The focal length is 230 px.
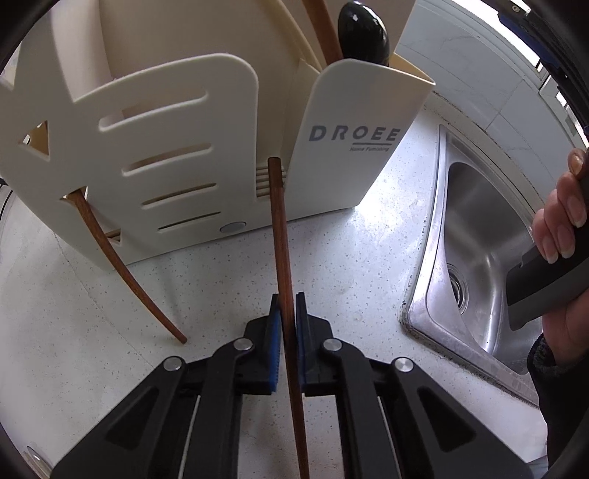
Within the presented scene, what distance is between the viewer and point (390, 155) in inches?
4.80

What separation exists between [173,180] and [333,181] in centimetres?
8.9

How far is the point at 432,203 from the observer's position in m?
0.203

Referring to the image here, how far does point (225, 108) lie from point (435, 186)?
24.1cm

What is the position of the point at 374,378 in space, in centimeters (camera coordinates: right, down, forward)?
(3.0, 4.7, 6.8)

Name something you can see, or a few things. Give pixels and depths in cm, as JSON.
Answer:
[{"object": "steel sink", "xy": [483, 258], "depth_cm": 37.1}, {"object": "cream utensil holder", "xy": [177, 155], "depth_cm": 7.5}, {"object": "dark brown chopstick", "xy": [281, 236], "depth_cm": 10.8}]

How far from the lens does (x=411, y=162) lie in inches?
8.91

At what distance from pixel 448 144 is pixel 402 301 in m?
0.310

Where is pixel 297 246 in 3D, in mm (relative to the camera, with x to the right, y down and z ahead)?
(4, -1, 157)

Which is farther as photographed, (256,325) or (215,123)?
(256,325)

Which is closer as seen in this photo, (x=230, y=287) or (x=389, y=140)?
(x=389, y=140)

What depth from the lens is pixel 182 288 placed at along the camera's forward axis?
13.2 cm

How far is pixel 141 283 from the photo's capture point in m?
0.127

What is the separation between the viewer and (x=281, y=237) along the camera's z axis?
0.355ft

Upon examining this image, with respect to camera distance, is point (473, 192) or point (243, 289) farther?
point (473, 192)

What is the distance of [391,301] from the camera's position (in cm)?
15.1

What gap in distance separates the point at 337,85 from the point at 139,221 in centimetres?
11.0

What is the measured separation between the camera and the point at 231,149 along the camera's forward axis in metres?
0.082
